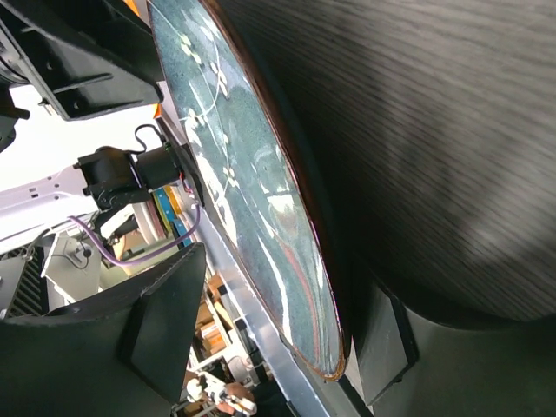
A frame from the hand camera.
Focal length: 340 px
Prompt: am i right that the surface at (393, 50) is further from camera than the surface at (233, 234)
Return JSON.
Response: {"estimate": false}

Prompt: What is the true 3D distance from the surface at (393, 50) to the surface at (339, 326)? Measure in m. Return JSON.
Response: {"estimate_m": 0.087}

Prompt: Is the surface at (533, 192) nearer to the point the photo was taken from than the surface at (339, 326)? Return JSON.
Response: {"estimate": true}

Prompt: Depth reading at the surface at (291, 376)? Measure in m. Return JSON.
Response: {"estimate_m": 0.496}

Prompt: Quick check: how far is the surface at (291, 376) from the surface at (233, 234)? Measure in m. Return JSON.
Response: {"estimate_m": 0.335}

Prompt: How distant is the surface at (533, 192) from the surface at (414, 261)? Measure in m. Return JSON.
Response: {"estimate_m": 0.050}

Prompt: Depth reading at the surface at (414, 261)? Measure in m. Return JSON.
Response: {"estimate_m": 0.110}

Prompt: Estimate the distance from the camera to the surface at (83, 277). Measure in m. Return JSON.
Response: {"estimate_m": 0.907}

